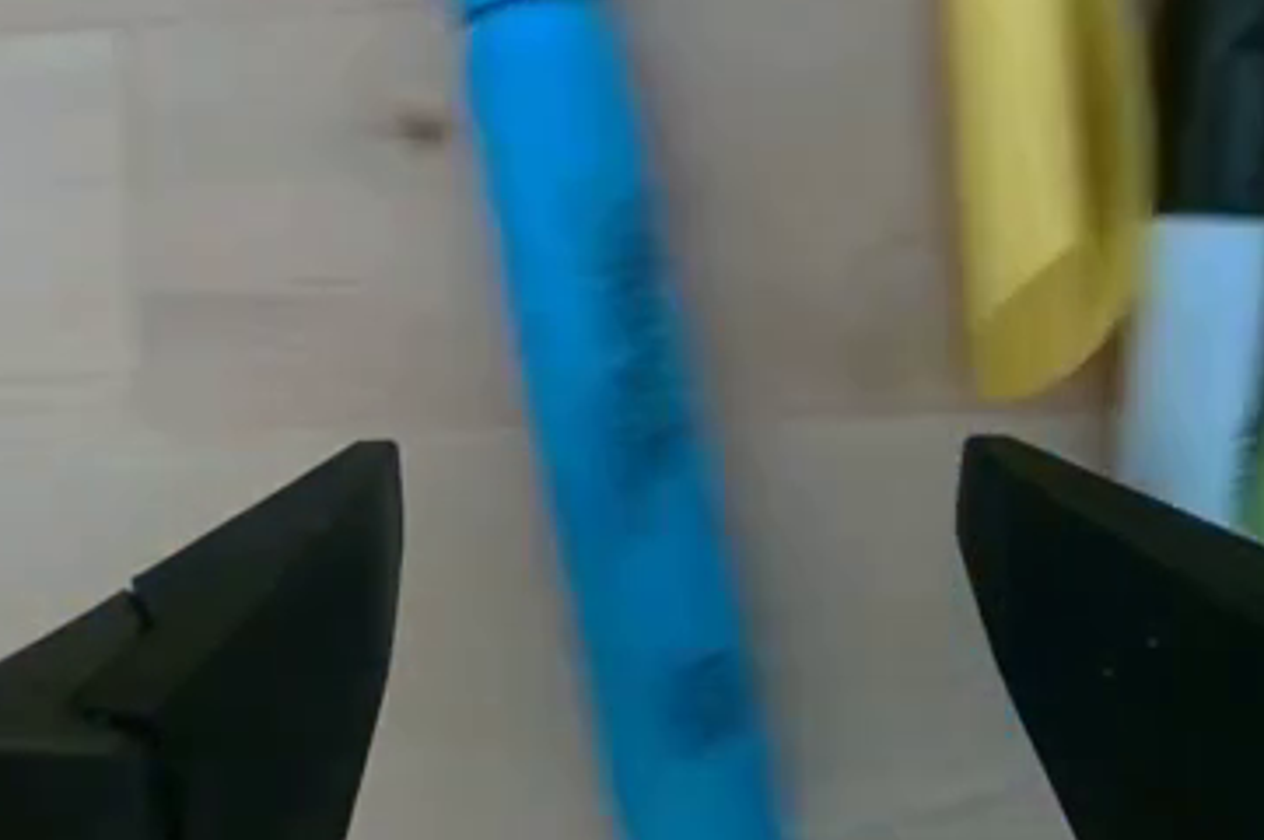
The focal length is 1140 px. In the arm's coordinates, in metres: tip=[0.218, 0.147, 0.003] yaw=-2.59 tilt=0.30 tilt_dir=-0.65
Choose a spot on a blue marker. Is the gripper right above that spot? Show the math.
Blue marker: pixel (632, 474)
Going straight down, the gripper lands at: (672, 470)
Error right in the picture ≈ -0.004 m
Error up in the picture ≈ 0.000 m
Picture right, in the arm's axes = (cos(yaw), sin(yaw)) = (cos(-2.59), sin(-2.59)) = (-0.852, -0.524)
Picture up, in the arm's axes = (-sin(yaw), cos(yaw)) = (0.524, -0.852)
Move = error right · picture right + error up · picture up = -0.004 · (-0.852, -0.524) + 0.000 · (0.524, -0.852) = (0.003, 0.002) m
New position = tip + move = (0.218, 0.147) + (0.003, 0.002) = (0.221, 0.149) m
Distance to move = √(0.003² + 0.002²) = 0.004 m
Lined up (within 0.02 m)? 0.004 < 0.02, so yes
